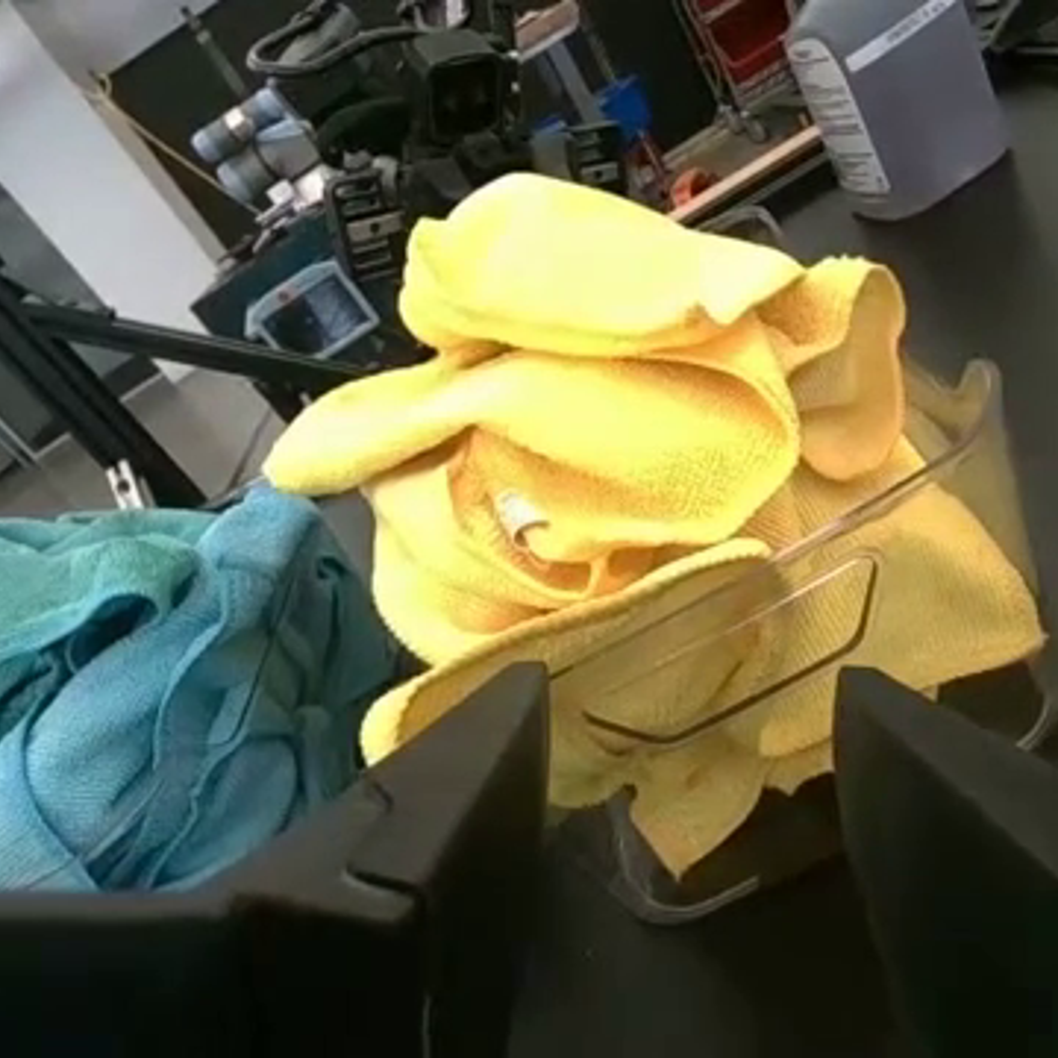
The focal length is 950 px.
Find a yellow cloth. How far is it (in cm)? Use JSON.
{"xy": [642, 424], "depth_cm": 24.3}
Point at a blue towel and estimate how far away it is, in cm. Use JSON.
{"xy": [145, 650], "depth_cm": 31.9}
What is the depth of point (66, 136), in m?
4.839
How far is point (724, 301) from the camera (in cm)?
24.9
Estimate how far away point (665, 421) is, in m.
0.243
